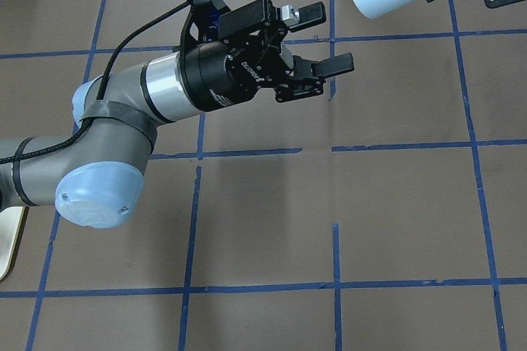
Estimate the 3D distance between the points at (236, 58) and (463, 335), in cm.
53.0
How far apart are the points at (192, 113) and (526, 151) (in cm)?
58.6
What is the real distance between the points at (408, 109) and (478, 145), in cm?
13.8
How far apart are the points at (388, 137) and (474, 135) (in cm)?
15.1
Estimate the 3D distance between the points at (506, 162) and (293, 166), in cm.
37.1
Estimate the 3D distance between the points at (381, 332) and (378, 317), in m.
0.02
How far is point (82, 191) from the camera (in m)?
0.48
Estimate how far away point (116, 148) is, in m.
0.51
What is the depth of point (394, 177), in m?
0.86
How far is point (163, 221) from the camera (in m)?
0.84
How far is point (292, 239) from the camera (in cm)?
82.2
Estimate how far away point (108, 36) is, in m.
1.03
